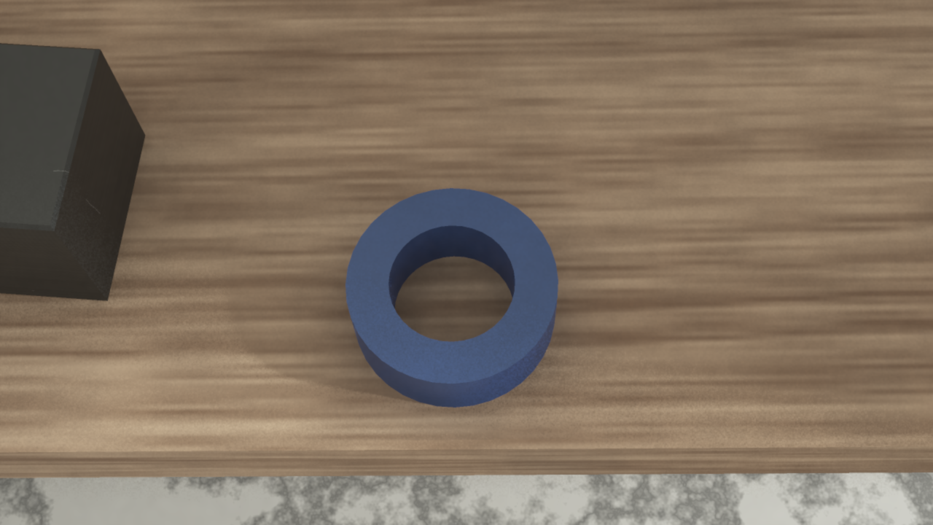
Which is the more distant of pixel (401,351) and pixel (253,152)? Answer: pixel (253,152)
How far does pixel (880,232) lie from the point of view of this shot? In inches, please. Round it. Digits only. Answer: 13
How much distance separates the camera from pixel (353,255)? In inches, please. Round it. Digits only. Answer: 12
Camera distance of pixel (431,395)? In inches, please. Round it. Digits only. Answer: 12
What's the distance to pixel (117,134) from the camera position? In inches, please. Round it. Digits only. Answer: 13
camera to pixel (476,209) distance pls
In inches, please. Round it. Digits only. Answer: 12
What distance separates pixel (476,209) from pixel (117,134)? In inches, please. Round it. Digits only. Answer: 4
